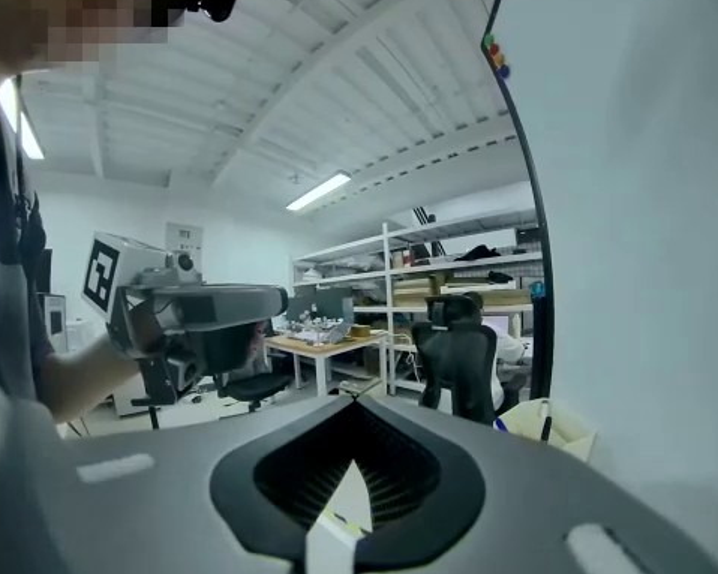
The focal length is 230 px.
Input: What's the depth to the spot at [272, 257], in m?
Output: Around 3.379 metres.
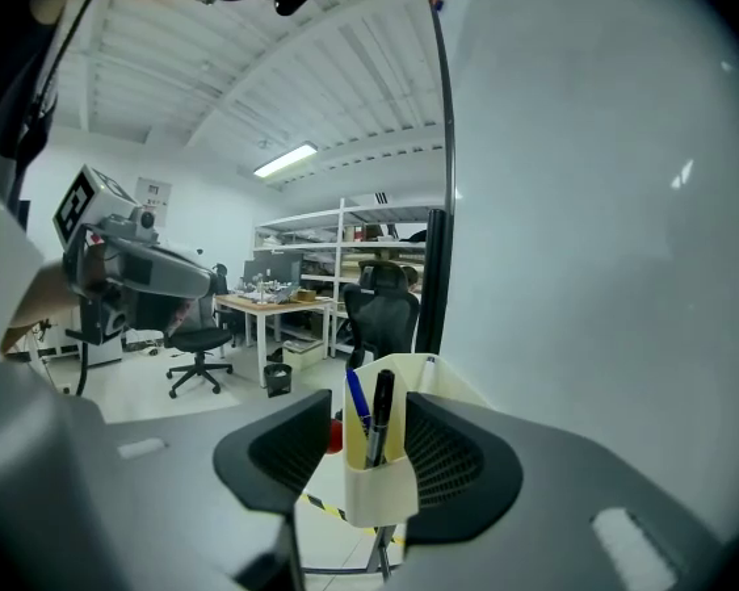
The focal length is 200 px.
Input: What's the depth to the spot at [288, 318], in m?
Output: Around 3.153 metres.
